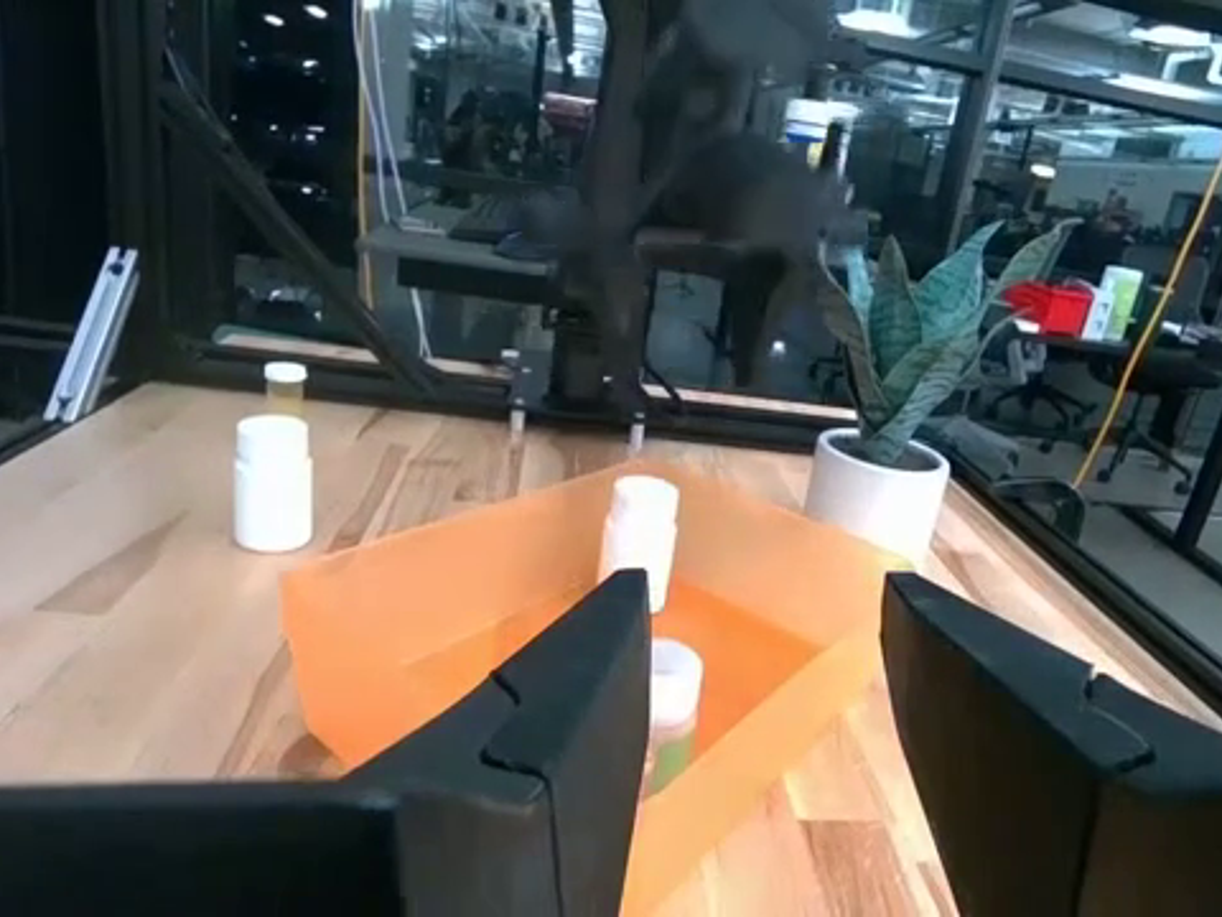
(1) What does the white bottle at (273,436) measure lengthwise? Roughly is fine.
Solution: 75 millimeters.
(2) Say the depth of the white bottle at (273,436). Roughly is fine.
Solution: 446 millimeters.
